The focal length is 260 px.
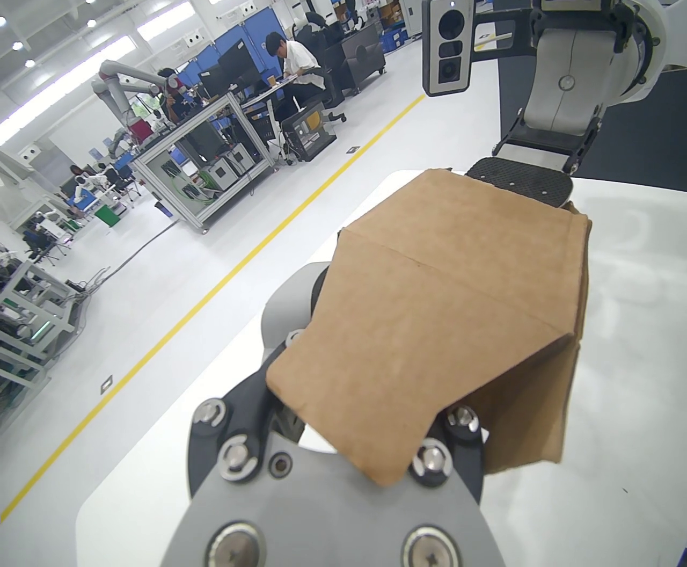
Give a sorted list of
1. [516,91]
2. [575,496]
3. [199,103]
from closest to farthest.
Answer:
[575,496] → [516,91] → [199,103]

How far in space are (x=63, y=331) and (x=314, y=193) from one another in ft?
11.265

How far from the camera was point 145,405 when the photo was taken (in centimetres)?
153.5

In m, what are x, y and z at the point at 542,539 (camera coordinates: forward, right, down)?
(0.186, 0.173, 0.211)

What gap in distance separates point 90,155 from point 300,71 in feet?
20.677

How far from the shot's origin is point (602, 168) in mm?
726

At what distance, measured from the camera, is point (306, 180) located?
2.421 meters

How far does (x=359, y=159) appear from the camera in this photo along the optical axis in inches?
87.83

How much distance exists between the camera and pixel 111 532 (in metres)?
0.361

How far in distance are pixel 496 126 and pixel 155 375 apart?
2.887m

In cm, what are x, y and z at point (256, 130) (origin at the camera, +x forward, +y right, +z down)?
(286.7, -88.7, -177.0)

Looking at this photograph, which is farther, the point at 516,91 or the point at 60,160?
the point at 60,160

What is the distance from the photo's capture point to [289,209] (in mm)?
2217

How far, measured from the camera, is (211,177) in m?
2.592

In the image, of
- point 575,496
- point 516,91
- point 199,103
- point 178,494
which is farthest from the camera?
point 199,103

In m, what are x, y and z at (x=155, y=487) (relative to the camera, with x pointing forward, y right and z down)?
(0.382, -0.287, 0.322)

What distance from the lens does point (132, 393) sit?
1.653 meters

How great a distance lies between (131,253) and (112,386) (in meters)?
2.434

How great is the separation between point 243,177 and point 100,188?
16.509 ft

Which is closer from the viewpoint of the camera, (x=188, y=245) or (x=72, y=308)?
(x=188, y=245)

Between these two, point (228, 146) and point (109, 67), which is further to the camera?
point (228, 146)

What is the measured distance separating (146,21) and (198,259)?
6.931m

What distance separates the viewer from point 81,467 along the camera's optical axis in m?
1.457
